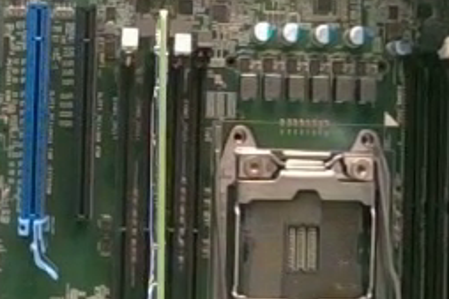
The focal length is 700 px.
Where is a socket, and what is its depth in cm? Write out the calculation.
Position in the image: (303, 243)
Edges: (213, 244), (375, 246)
Size in the image = sqrt((375 - 213)**2 + (246 - 244)**2) = 162 px
Real size ~ 7.1 cm
Depth = focal length * real size / size in the image = 700 * 7.1 / 162 = 30.7 cm
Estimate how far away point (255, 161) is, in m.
0.297
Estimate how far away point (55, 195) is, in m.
0.298
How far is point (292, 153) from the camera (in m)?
0.299
